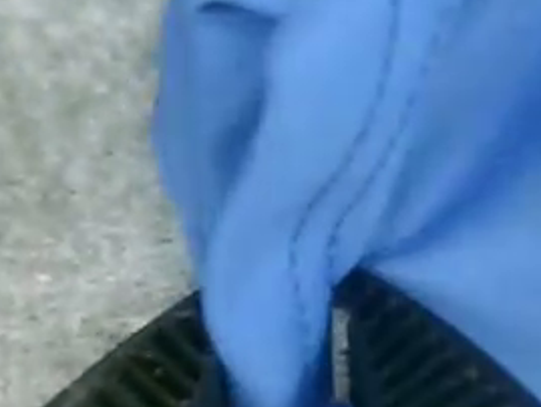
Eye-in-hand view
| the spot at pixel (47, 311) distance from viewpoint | 5 in. |
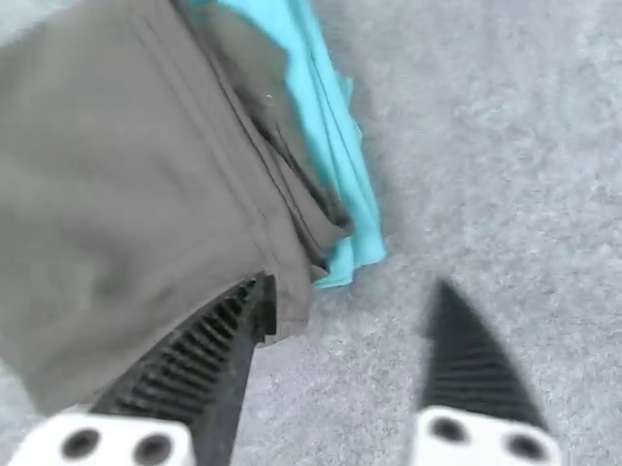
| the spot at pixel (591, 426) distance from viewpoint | 9 in. |
